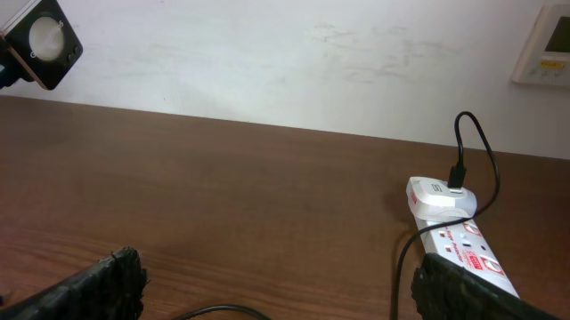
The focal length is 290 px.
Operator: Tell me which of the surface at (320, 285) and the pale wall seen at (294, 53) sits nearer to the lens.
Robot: The surface at (320, 285)
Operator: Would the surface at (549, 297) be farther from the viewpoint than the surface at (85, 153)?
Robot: No
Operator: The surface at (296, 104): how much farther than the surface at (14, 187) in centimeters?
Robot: About 20.7 centimeters
